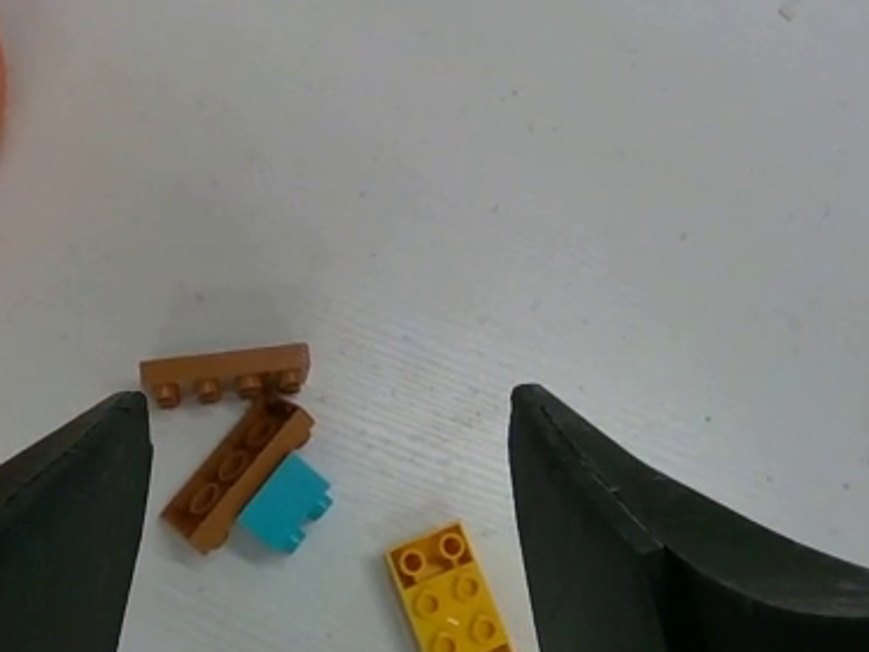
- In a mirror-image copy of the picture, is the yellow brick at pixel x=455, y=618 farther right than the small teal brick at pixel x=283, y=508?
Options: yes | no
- no
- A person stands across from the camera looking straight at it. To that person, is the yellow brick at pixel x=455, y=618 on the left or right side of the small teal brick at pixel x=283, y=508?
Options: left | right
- left
